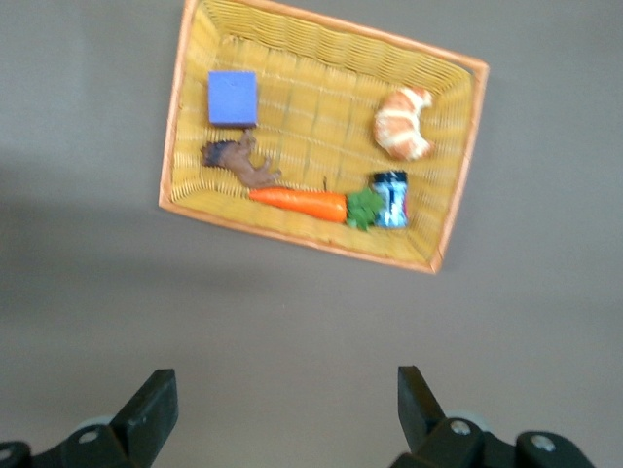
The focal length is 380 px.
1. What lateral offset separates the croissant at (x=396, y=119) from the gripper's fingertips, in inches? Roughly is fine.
right by 5
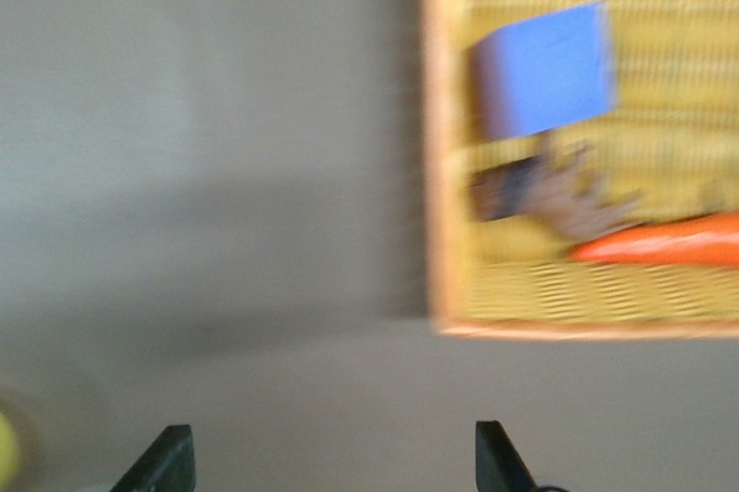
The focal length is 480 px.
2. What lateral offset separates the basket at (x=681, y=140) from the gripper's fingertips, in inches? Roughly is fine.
right by 9
